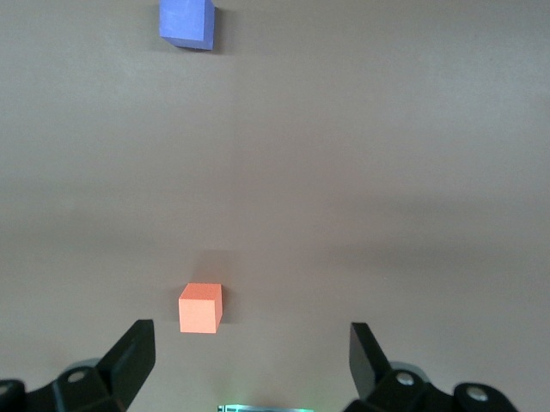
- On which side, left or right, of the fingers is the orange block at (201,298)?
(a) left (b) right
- (a)
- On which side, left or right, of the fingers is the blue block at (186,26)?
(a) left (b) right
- (a)
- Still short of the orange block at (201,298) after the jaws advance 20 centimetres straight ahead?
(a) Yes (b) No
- (a)
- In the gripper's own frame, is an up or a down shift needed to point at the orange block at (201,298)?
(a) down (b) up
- (a)
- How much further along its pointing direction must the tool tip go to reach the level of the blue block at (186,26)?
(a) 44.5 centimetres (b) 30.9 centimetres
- (b)
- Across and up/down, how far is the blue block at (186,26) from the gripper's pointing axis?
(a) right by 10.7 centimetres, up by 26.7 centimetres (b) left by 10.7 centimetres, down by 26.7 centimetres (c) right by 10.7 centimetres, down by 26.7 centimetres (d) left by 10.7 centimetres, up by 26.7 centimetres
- (d)
